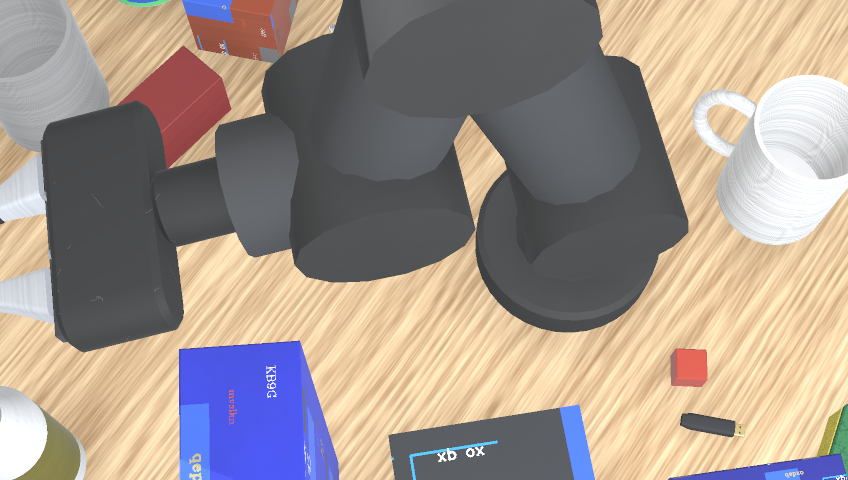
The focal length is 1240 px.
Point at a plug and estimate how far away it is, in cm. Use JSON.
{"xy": [712, 425], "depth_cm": 80.0}
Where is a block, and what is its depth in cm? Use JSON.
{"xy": [688, 367], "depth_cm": 80.1}
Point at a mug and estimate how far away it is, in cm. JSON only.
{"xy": [796, 142], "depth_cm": 86.1}
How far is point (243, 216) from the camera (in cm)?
61.6
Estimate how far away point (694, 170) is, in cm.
87.4
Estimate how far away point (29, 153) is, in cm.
87.7
